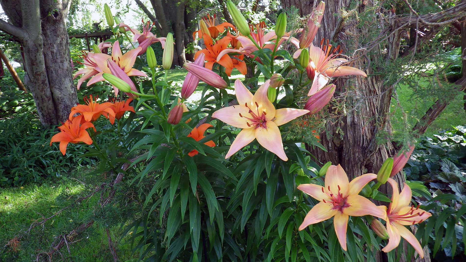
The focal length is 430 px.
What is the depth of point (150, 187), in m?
0.93
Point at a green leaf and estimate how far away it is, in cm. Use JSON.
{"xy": [191, 172], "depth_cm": 78.7}
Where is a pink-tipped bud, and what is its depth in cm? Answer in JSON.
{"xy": [192, 79], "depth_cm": 76.7}
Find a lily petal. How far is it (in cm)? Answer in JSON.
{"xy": [362, 207], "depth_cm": 69.1}
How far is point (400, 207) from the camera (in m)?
0.73
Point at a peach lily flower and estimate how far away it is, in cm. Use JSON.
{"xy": [256, 119], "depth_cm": 70.7}
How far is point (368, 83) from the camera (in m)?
0.98
